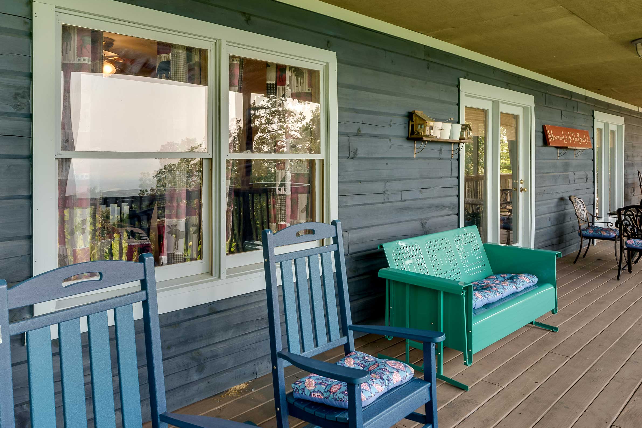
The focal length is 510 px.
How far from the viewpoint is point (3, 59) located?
2210 mm

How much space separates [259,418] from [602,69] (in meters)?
5.28

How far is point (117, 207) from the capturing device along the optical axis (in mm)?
2600

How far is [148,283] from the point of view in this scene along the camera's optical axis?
169 cm

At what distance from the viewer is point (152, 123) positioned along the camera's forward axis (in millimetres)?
2690

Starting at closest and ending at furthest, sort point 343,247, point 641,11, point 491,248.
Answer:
point 343,247, point 641,11, point 491,248

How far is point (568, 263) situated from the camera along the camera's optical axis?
6.20 meters

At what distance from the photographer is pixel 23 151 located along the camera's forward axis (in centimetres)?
227

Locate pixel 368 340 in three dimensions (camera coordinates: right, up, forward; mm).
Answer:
(361, -940, 3735)

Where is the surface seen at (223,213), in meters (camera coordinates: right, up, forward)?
(-0.53, 0.00, 2.91)

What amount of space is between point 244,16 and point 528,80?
156 inches

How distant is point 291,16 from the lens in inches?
127

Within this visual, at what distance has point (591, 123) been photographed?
7258 mm

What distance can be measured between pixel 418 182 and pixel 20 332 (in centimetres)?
326

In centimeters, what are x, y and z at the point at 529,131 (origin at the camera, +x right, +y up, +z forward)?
(244, 96, 576)

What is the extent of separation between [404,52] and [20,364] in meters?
3.23

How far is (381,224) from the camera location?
3.86 meters

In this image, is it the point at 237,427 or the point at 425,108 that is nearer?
the point at 237,427

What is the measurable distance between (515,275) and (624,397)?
4.50ft

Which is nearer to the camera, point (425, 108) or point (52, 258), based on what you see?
point (52, 258)

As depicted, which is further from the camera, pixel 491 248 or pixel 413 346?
pixel 491 248

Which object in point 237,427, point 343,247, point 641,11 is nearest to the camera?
point 237,427

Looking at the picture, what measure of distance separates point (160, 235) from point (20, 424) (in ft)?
3.31
